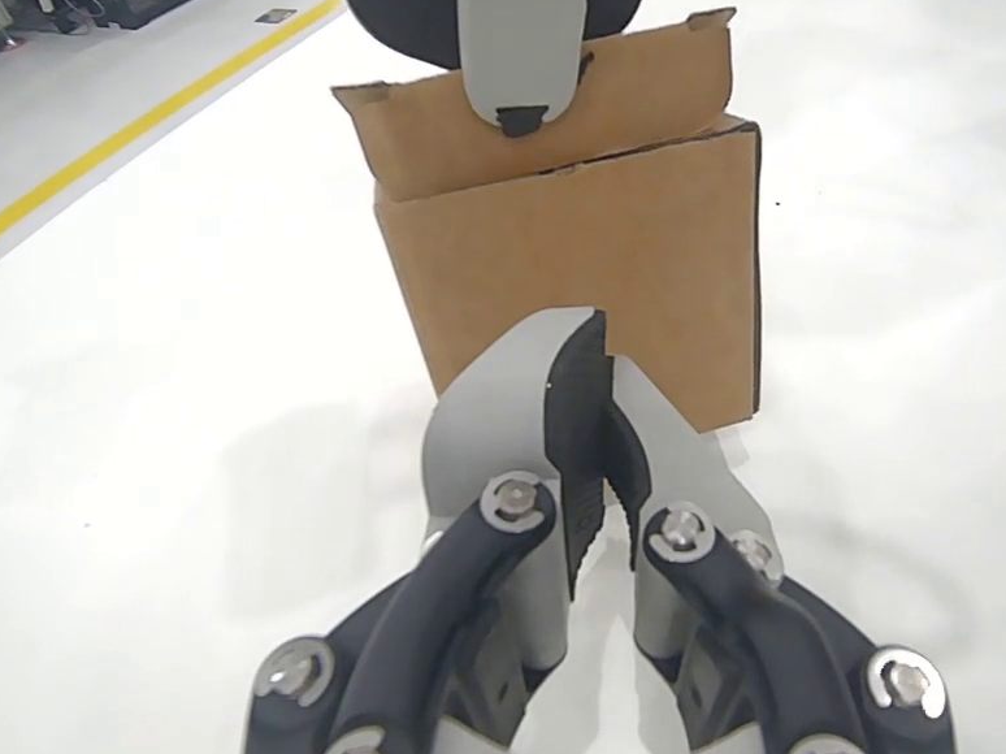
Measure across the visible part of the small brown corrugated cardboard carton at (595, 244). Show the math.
Physical size ≈ 8.6 cm
Edge pixels: (401, 285), (755, 211)
Size in pixels = √((755 − 401)² + (285 − 211)²) = 362 px
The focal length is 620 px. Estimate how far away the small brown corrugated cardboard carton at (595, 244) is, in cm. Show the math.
Depth = focal length × physical size ÷ size in pixels = 620 × 8.6 ÷ 362 = 14.7 cm
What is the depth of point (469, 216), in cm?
13.7
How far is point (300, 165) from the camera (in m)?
0.321
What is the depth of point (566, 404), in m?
0.104
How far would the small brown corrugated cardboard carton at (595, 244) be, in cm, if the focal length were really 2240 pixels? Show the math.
Depth = focal length × physical size ÷ size in pixels = 2240 × 8.6 ÷ 362 = 53.2 cm
